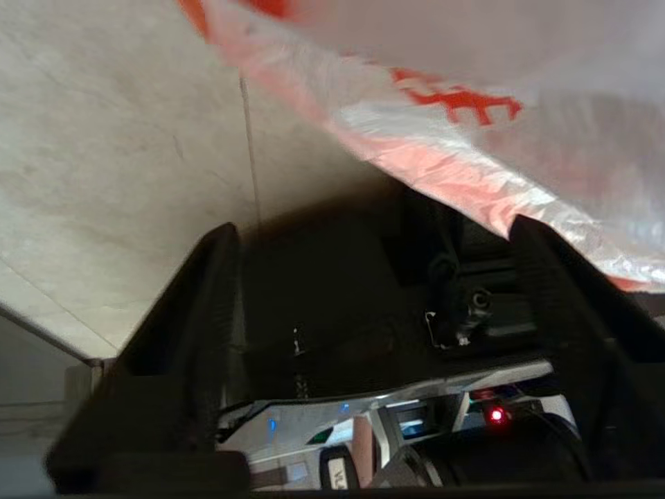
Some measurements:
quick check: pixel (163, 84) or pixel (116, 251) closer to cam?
pixel (163, 84)
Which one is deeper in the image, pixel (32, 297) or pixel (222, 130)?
pixel (32, 297)
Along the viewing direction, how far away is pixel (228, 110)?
roughly 39.9cm
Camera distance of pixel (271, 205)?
roughly 53.8cm
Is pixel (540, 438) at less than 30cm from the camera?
no
